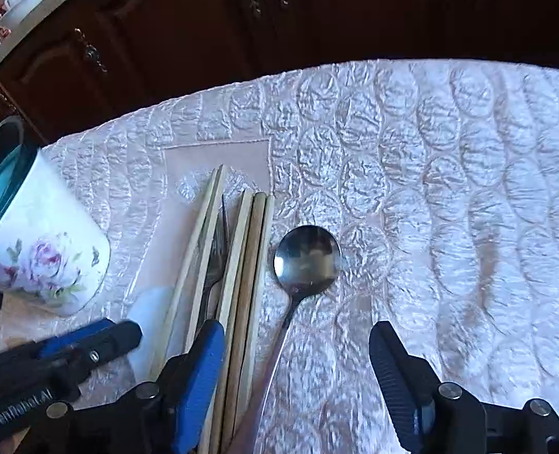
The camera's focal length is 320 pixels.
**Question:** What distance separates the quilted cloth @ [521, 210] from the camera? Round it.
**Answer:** 16 centimetres

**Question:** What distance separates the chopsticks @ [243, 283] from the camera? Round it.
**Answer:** 19 centimetres

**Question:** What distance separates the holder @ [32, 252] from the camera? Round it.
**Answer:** 17 centimetres

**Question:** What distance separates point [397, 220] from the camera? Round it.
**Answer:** 19 centimetres

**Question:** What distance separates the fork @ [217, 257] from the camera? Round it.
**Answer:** 21 centimetres

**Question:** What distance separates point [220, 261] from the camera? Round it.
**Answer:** 21 centimetres

